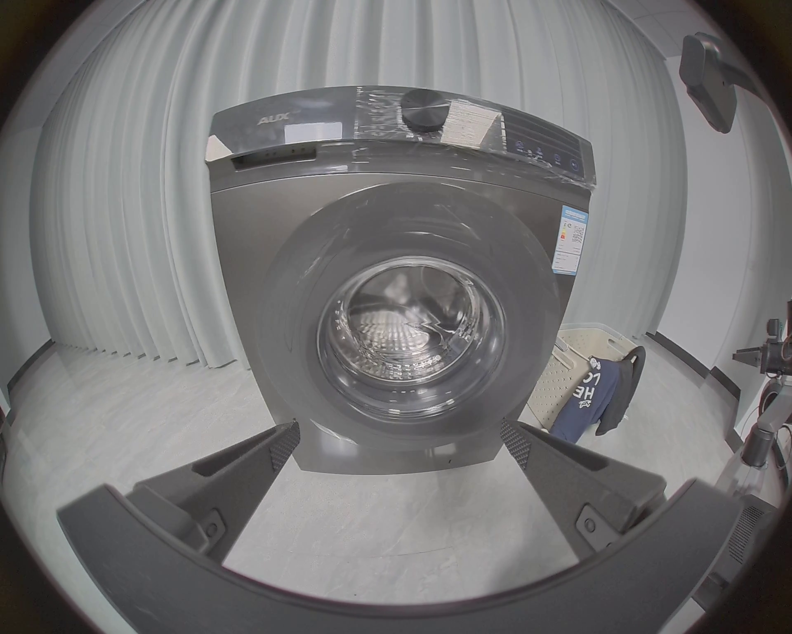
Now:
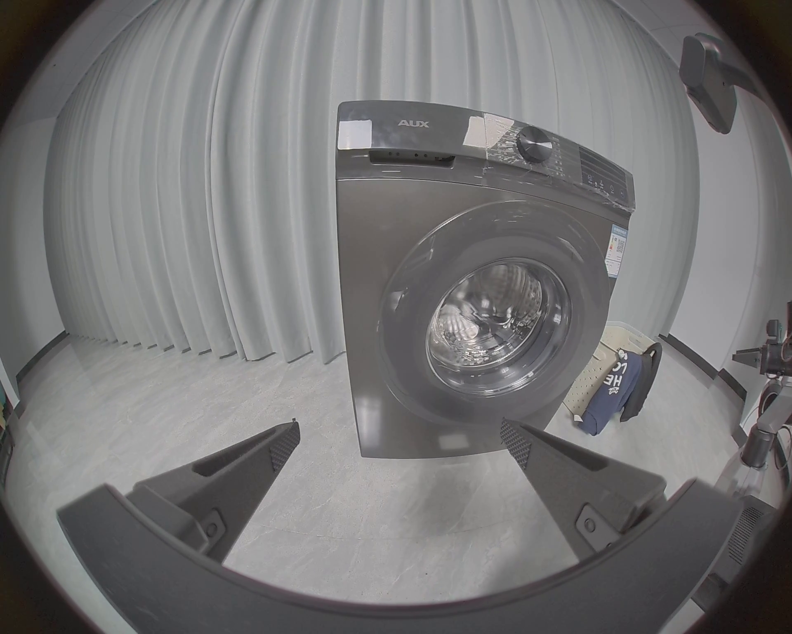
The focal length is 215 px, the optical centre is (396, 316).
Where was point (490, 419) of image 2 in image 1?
[419, 441]
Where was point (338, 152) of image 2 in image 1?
[208, 165]
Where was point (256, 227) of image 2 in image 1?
[207, 236]
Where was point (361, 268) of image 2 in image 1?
[242, 280]
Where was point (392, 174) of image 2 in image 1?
[257, 177]
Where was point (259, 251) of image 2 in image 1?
[211, 259]
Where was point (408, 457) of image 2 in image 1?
[348, 473]
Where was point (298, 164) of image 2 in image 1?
hidden
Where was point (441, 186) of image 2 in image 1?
[306, 181]
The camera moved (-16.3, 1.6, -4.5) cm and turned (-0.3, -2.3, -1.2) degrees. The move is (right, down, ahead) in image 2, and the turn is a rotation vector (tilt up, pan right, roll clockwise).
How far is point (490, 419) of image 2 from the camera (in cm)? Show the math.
In image 1: (419, 441)
Lens distortion: too large to triangulate
Estimated depth ≈ 45.2 cm
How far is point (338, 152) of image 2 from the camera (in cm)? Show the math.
In image 1: (208, 165)
Lens distortion: too large to triangulate
Estimated depth ≈ 24.9 cm
